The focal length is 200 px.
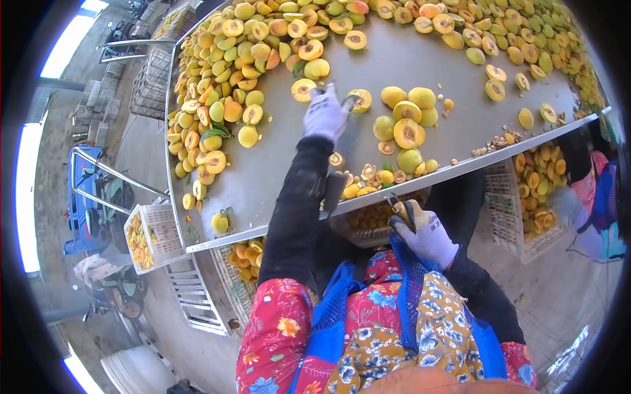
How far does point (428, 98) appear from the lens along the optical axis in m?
0.364

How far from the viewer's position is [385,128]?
41.8 centimetres

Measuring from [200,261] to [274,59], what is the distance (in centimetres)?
118.7

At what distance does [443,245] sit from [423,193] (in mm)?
451

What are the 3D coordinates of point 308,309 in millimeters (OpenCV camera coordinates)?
(-25, 178, 278)

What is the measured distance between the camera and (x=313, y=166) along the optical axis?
1.074 ft

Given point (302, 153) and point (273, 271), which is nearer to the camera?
point (273, 271)

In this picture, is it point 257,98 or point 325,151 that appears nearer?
point 325,151

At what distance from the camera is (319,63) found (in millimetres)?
448

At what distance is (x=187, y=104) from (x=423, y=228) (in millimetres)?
768

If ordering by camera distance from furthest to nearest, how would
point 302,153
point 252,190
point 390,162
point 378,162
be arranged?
point 252,190, point 378,162, point 390,162, point 302,153

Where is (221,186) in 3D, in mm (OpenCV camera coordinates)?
(-327, -29, 579)

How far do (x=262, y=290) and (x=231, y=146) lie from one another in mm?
463

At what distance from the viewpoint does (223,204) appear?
57.8 cm

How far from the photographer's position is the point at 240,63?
47.9 centimetres

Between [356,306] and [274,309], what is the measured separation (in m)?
0.126

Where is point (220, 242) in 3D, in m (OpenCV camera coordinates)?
(-0.311, 0.140, 0.535)

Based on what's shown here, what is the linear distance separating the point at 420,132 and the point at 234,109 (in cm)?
50.4

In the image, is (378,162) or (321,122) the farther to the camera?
(378,162)

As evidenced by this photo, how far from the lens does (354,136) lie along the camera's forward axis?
0.470 metres

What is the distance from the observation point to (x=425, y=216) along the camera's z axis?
1.039 ft

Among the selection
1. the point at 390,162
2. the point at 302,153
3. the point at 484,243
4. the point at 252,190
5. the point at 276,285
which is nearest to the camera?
the point at 276,285

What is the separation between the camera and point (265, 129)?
0.524 metres
